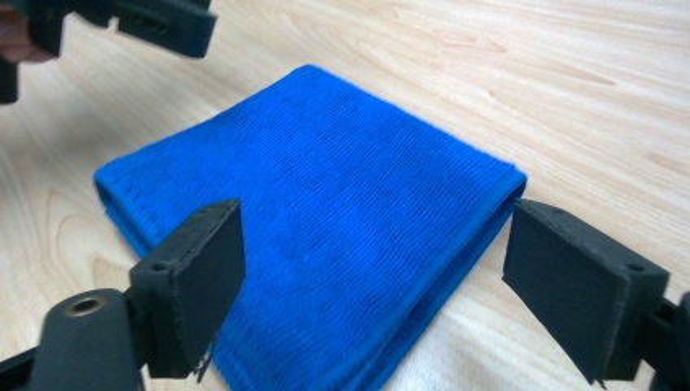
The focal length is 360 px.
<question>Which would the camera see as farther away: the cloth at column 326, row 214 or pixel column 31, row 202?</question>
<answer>Pixel column 31, row 202, it's more distant.</answer>
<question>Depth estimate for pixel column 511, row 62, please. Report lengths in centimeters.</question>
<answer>I'd estimate 24.6 cm.</answer>
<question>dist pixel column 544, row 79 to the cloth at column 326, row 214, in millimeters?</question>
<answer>179 mm or so.</answer>
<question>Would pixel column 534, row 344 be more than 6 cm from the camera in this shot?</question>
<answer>Yes.</answer>
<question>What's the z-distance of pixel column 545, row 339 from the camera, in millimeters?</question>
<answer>Looks like 132 mm.</answer>
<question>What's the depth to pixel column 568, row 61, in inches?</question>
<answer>It's about 9.5 in away.</answer>
